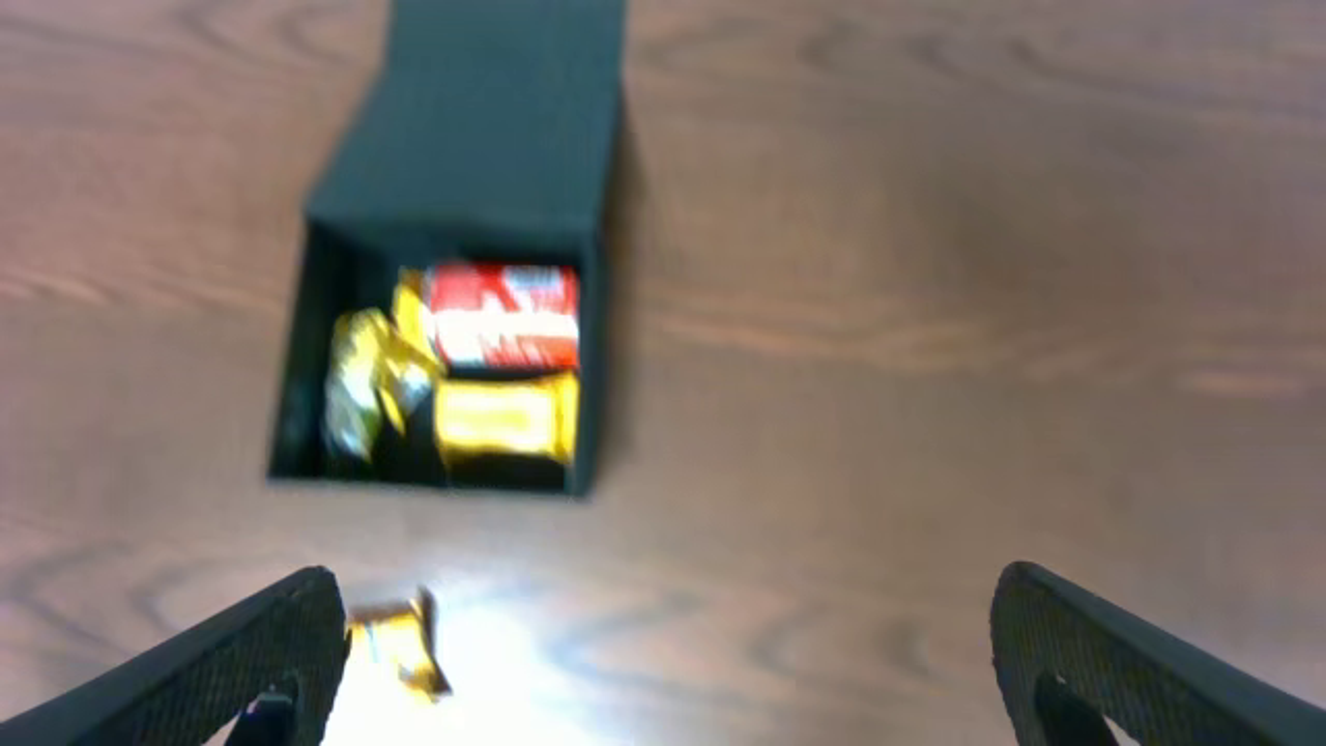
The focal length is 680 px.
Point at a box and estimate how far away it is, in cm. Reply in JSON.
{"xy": [467, 173], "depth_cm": 47.2}
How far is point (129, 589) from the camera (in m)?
0.480
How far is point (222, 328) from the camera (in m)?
0.516
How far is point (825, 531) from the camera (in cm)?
48.3
